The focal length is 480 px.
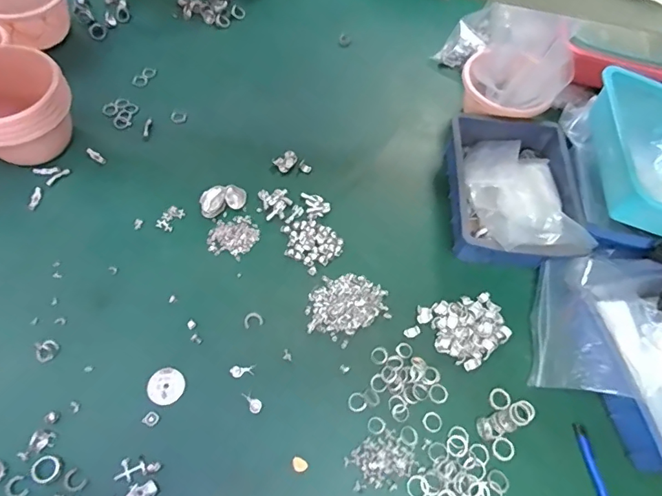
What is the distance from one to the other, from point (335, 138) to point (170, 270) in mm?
343

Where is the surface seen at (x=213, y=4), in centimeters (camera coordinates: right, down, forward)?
(-22.7, -47.0, 91.7)

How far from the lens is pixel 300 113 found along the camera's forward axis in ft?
2.69

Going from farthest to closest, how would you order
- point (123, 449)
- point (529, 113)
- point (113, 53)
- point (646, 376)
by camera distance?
point (113, 53)
point (529, 113)
point (646, 376)
point (123, 449)

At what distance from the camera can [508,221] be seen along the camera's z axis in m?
0.68

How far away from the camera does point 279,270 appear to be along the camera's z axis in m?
0.67

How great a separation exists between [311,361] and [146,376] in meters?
0.20

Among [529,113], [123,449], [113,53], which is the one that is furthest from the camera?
[113,53]

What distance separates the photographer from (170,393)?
58.0 centimetres

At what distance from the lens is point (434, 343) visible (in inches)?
24.79

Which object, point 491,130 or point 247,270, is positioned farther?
point 491,130

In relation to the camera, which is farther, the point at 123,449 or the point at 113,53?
the point at 113,53

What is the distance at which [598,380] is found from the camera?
560mm

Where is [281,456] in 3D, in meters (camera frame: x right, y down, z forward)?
(-0.057, 0.240, 0.556)

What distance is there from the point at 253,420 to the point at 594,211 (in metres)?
0.55

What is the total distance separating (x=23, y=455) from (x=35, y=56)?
51.6 cm

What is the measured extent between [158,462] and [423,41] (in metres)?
0.84

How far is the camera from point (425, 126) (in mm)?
835

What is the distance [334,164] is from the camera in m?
0.77

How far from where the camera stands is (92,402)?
0.57m

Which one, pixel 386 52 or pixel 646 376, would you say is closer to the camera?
pixel 646 376

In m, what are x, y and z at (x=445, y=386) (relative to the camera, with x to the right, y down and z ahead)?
(0.144, 0.174, 0.605)

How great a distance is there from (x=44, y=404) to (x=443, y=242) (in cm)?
55.8
